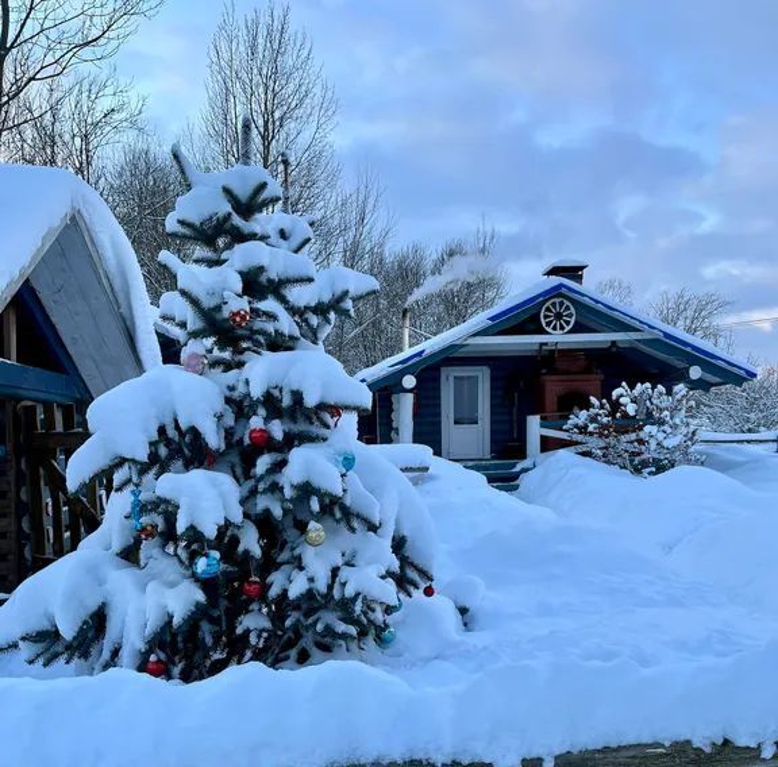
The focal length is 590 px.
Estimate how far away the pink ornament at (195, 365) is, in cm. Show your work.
Endpoints: (180, 363), (206, 363)
Real span ≈ 13.8 cm
Span in the image = 206 - 180 = 26 px
Distance = focal length × real span / span in the image = 590 × 13.8 / 26 = 313.2 cm
